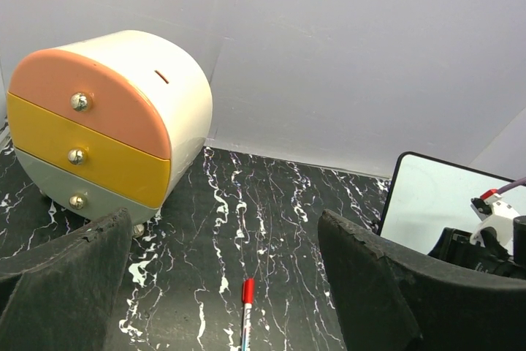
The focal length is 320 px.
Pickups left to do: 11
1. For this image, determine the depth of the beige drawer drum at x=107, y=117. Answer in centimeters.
Somewhere near 35.8 cm.
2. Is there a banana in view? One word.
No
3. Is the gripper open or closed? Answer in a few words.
It is open
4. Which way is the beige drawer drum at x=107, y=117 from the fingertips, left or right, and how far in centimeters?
Estimate: 13.5 cm to the left.
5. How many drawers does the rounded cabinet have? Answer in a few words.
Three drawers
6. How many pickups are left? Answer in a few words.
11 pickups
